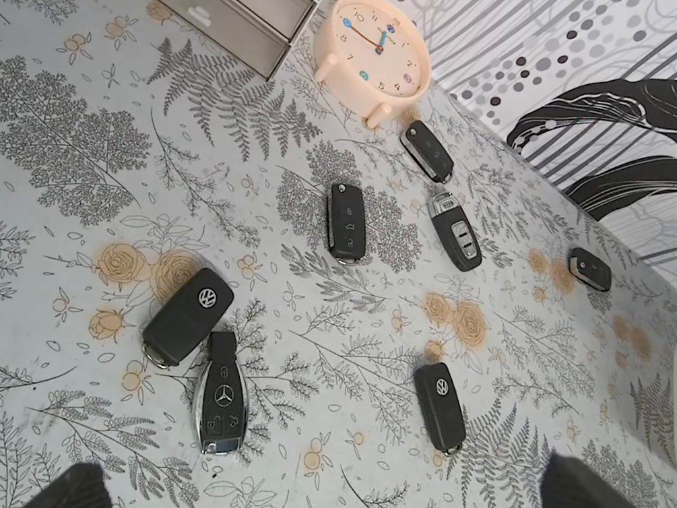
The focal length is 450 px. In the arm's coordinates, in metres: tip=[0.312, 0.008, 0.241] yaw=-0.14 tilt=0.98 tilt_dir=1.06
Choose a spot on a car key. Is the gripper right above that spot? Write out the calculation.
Car key: pixel (221, 385)
Where the gripper would land: (139, 452)
Gap right in the image: about 0.045 m
Gap up in the image: about 0.038 m
Image right, in the arm's axes = (cos(yaw), sin(yaw)) = (cos(-0.14), sin(-0.14)) = (0.990, -0.140)
Image up, in the arm's axes = (-sin(yaw), cos(yaw)) = (0.140, 0.990)
Move = gap right * image right + gap up * image up = 0.045 * (0.990, -0.140) + 0.038 * (0.140, 0.990) = (0.050, 0.031) m
New position = tip + move = (0.312, 0.008) + (0.050, 0.031) = (0.362, 0.039) m
Length of the move = sqrt(0.050^2 + 0.031^2) = 0.059 m
Lined up (within 0.02 m)? 0.059 >= 0.02, so no
